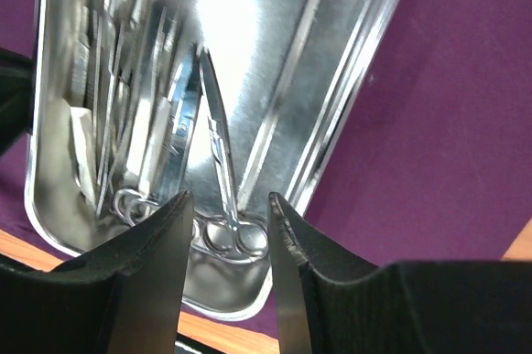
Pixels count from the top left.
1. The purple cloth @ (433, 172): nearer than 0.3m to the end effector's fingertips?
Yes
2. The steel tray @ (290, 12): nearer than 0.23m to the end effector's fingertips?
Yes
